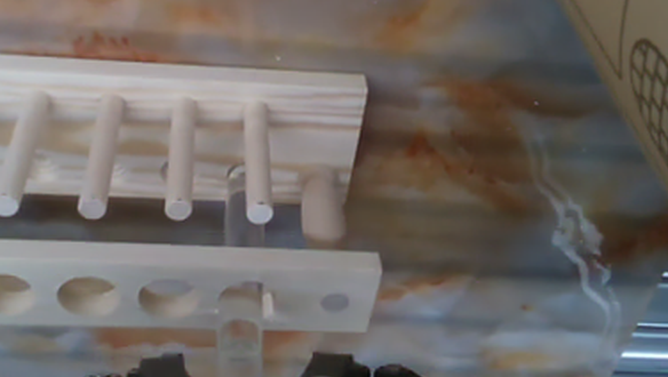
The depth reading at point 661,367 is 49.2 centimetres.
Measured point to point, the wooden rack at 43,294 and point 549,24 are 22.1 centimetres apart.
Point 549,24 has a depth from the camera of 32.8 centimetres.
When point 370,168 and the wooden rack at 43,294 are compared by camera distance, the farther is point 370,168.
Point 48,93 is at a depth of 30.8 centimetres.
